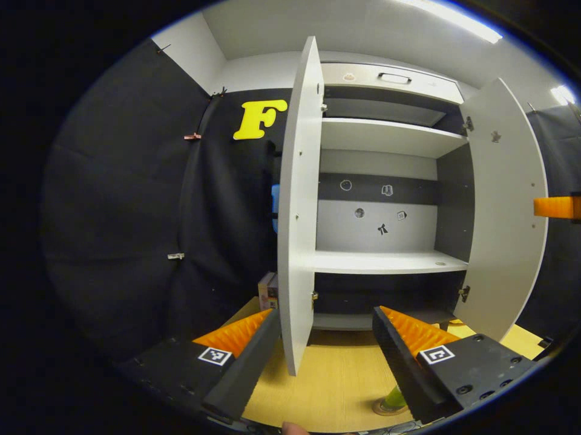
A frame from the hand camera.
### Is it the spot at (452, 337) or the spot at (485, 270) that's closer to the camera?
a: the spot at (452, 337) b: the spot at (485, 270)
a

### Say which is more distant from the camera: the spot at (487, 236) or the spot at (390, 238).
a: the spot at (487, 236) b: the spot at (390, 238)
b

### Which of the two, the spot at (225, 183) or the spot at (365, 161), is further from the camera?
a: the spot at (225, 183) b: the spot at (365, 161)
a

### I'd like the distance from the camera to the spot at (383, 212).
a: 34.5 cm b: 145.2 cm c: 298.0 cm d: 70.7 cm
d

